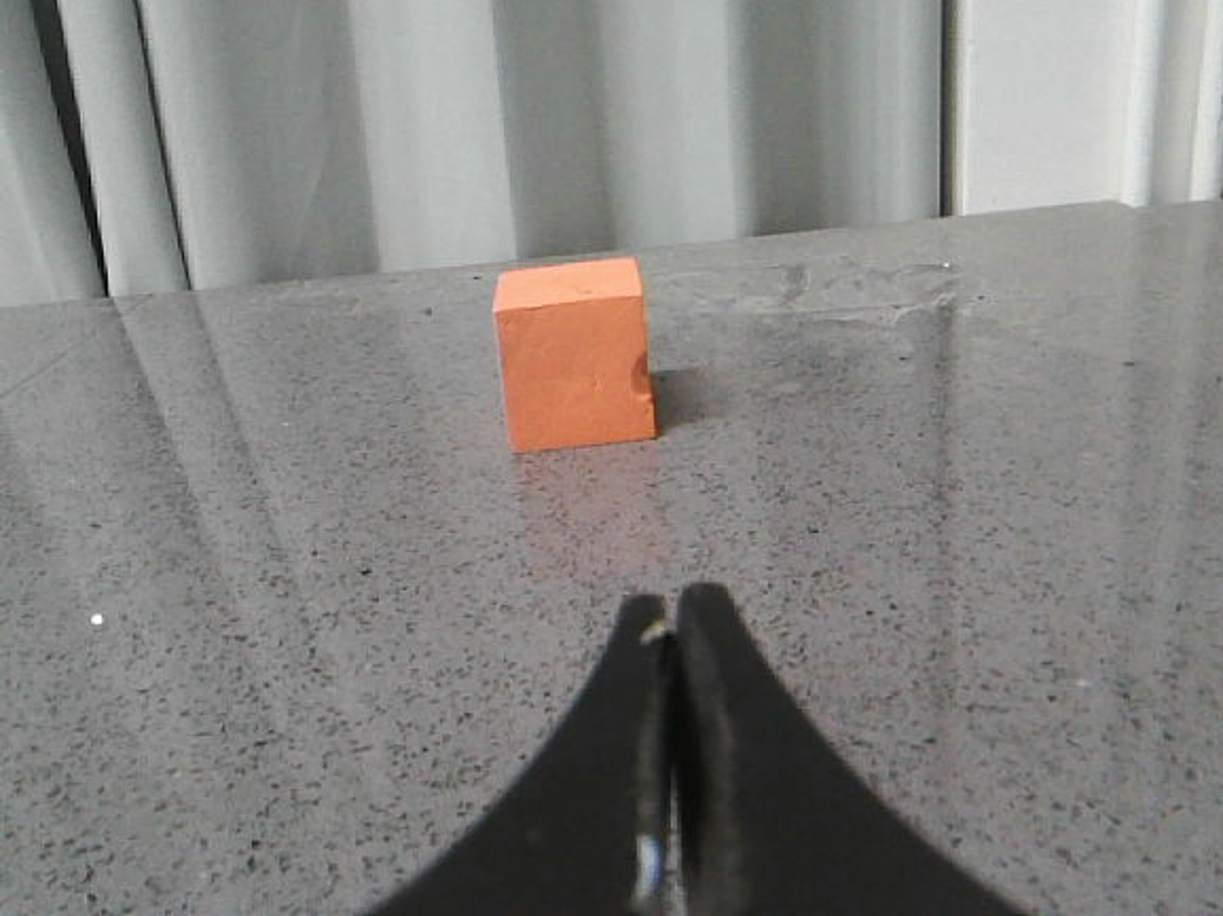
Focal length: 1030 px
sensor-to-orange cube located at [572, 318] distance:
15.4 in.
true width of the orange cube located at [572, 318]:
2.2 in.
